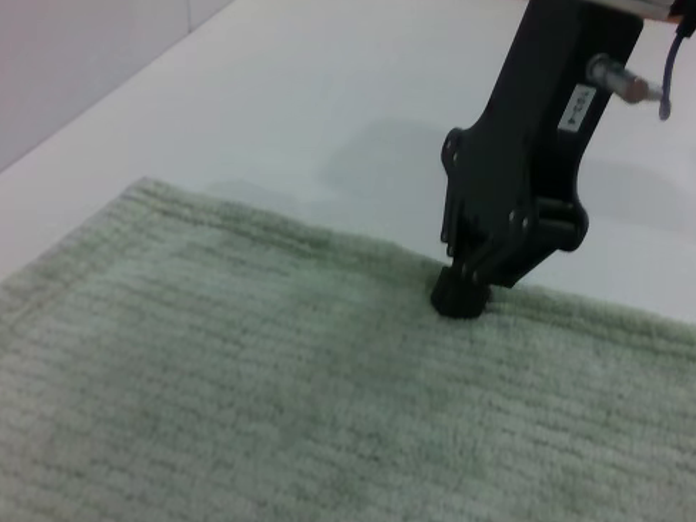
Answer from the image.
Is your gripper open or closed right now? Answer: Closed, or nearly so
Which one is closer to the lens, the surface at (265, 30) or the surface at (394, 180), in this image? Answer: the surface at (394, 180)
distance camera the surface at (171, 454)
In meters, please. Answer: approx. 0.293 m
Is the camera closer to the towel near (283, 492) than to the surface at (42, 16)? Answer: yes
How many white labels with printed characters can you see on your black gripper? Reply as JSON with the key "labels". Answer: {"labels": 1}
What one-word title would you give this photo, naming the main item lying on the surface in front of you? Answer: Towel
